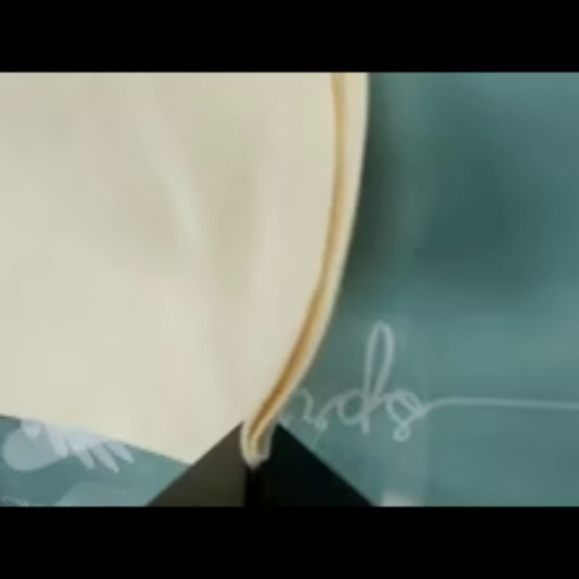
Operator: distance from camera to the spot at (x=329, y=482), in metres? A rough figure will do.
Robot: The camera is 0.14 meters from the spot at (x=329, y=482).
Operator: the camera and the spot at (x=337, y=487) less than 0.087 meters apart?
Robot: no
